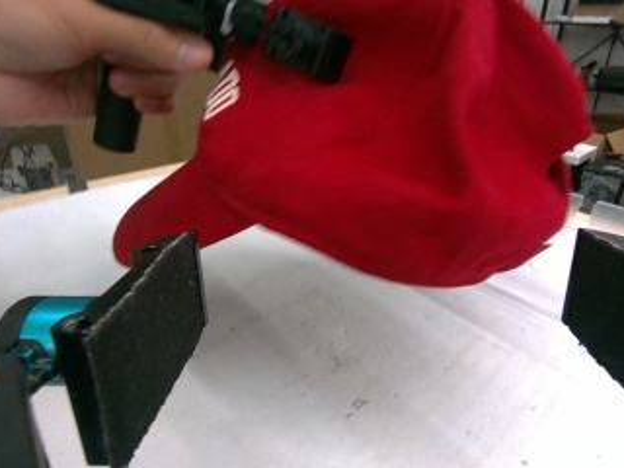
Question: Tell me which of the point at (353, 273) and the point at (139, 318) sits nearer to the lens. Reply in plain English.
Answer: I'd say the point at (139, 318).

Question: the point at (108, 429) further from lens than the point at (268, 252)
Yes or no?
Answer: No.

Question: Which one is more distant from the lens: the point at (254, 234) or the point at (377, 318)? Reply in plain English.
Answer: The more distant is the point at (254, 234).

